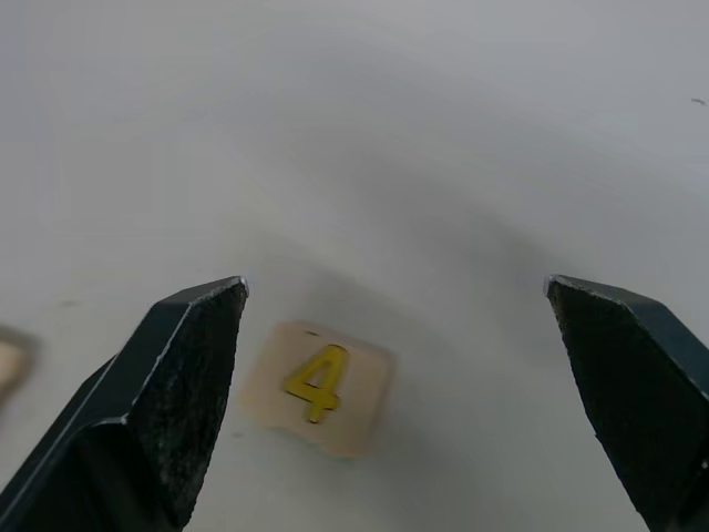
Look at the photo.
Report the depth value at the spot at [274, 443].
11.2 centimeters.
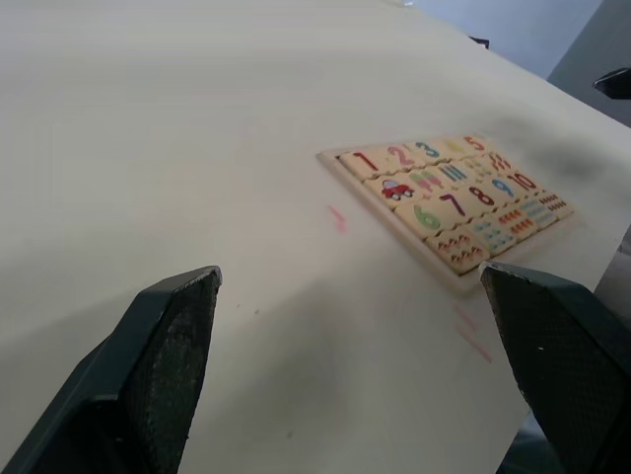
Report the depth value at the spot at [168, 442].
6.8 centimeters.
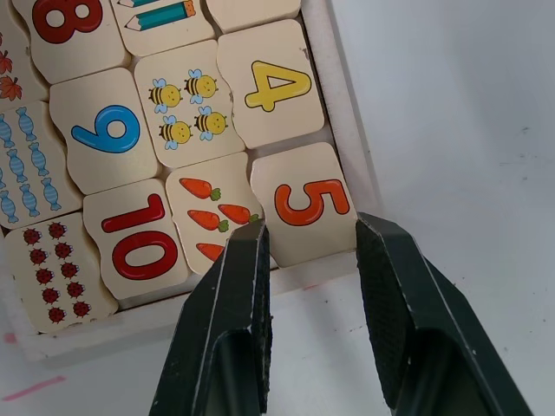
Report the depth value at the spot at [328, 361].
12.0 centimeters.
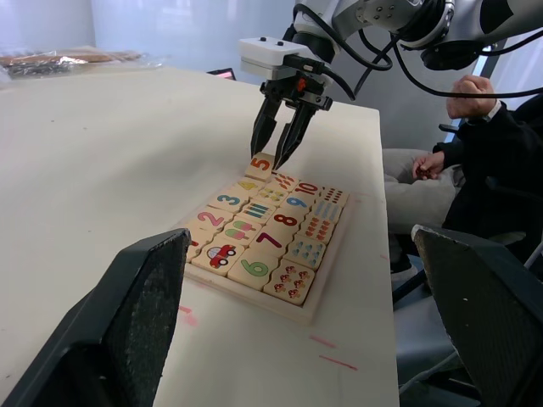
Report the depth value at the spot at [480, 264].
7.3 centimeters.
